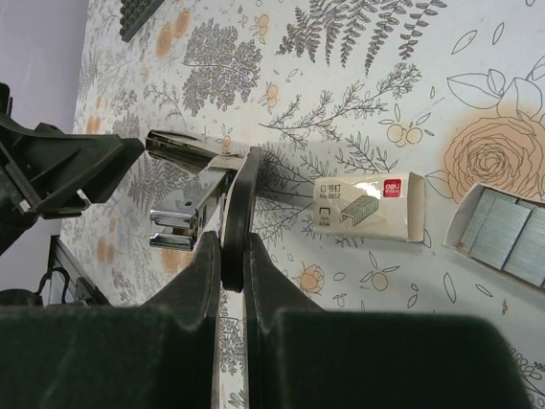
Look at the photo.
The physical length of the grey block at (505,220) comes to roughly 25 mm.
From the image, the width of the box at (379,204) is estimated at 30 mm.
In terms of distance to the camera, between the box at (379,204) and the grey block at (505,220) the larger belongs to the box.
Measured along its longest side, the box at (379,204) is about 55 mm.
